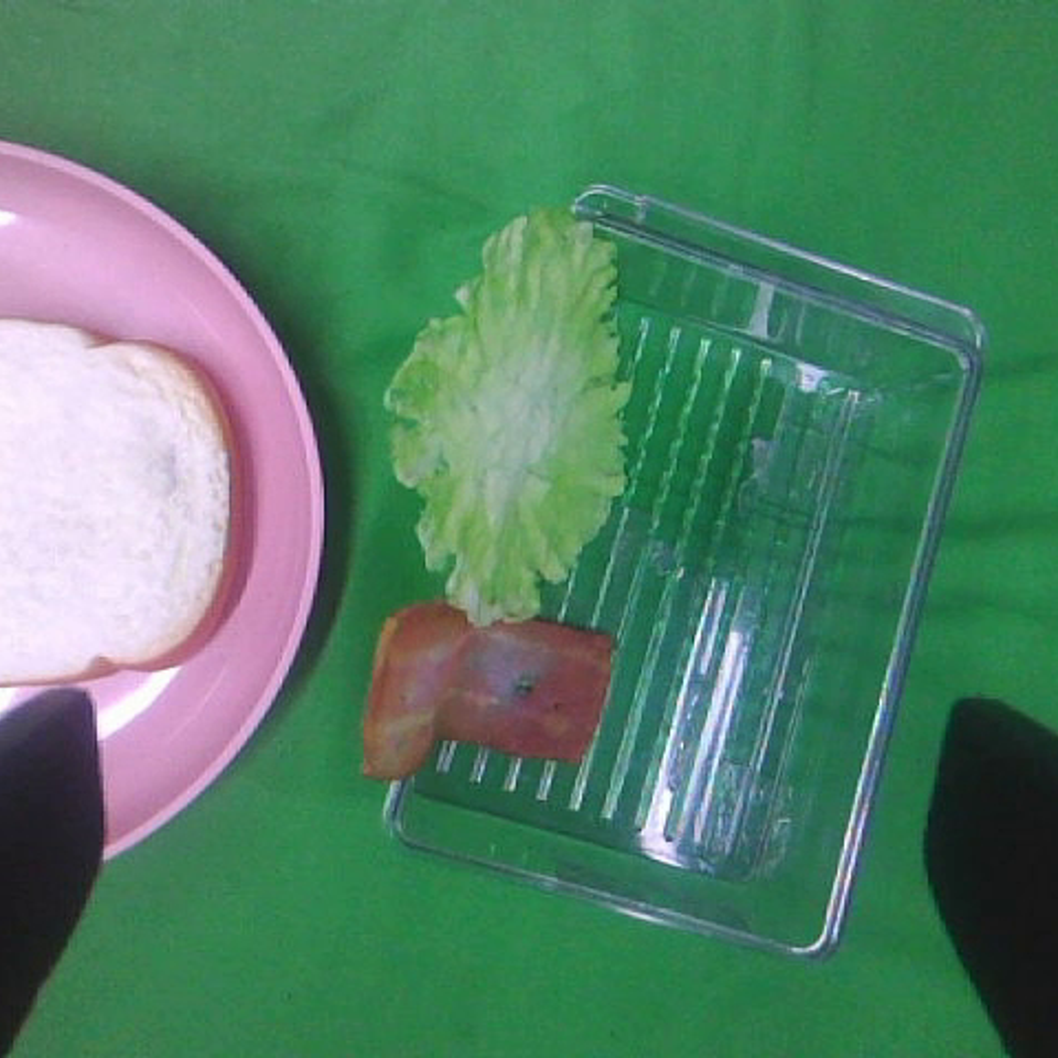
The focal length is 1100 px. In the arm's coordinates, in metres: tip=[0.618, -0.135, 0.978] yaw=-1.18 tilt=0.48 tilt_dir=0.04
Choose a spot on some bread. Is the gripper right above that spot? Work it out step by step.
Bread: at (25, 474)
Spot straight below the gripper: (400, 667)
Offset right in the picture ≈ -0.097 m
Offset up in the picture ≈ 0.050 m
Picture right, in the arm's axes = (cos(yaw), sin(yaw)) = (cos(-1.18), sin(-1.18)) = (0.381, -0.925)
Picture up, in the arm's axes = (-sin(yaw), cos(yaw)) = (0.925, 0.381)
Move = offset right × picture right + offset up × picture up = -0.097 × (0.381, -0.925) + 0.050 × (0.925, 0.381) = (0.009, 0.109) m
Goal = tip + move = (0.618, -0.135) + (0.009, 0.109) = (0.627, -0.026) m
Length of the move = √(0.009² + 0.109²) = 0.109 m
Lined up (within 0.02 m)? 0.109 ≥ 0.02, so no
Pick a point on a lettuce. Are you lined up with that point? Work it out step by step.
Lettuce: at (505, 397)
Spot straight below the gripper: (400, 667)
Offset right in the picture ≈ 0.029 m
Offset up in the picture ≈ 0.069 m
Picture right, in the arm's axes = (cos(yaw), sin(yaw)) = (cos(-1.18), sin(-1.18)) = (0.381, -0.925)
Picture up, in the arm's axes = (-sin(yaw), cos(yaw)) = (0.925, 0.381)
Move = offset right × picture right + offset up × picture up = 0.029 × (0.381, -0.925) + 0.069 × (0.925, 0.381) = (0.075, -0.001) m
Goal = tip + move = (0.618, -0.135) + (0.075, -0.001) = (0.693, -0.136) m
Length of the move = √(0.075² + (-0.001)²) = 0.075 m
Lined up (within 0.02 m)? 0.075 ≥ 0.02, so no
